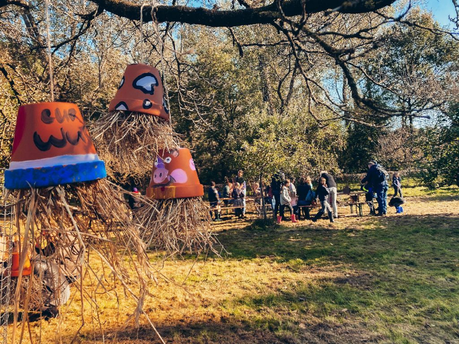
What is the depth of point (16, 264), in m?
3.342
